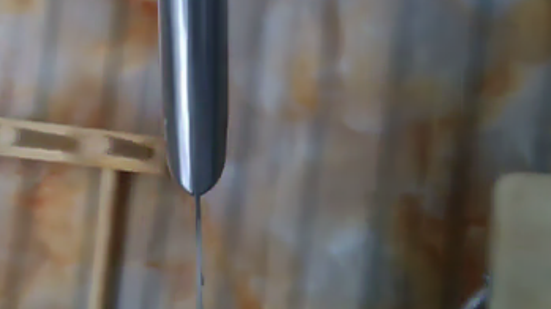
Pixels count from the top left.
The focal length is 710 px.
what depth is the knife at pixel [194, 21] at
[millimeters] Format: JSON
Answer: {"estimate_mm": 153}
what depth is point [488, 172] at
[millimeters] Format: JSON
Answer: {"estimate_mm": 400}
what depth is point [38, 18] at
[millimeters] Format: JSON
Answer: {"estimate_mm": 405}
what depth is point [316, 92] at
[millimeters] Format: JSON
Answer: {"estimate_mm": 402}
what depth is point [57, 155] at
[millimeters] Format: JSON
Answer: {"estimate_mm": 391}
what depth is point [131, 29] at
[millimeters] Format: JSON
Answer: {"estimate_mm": 404}
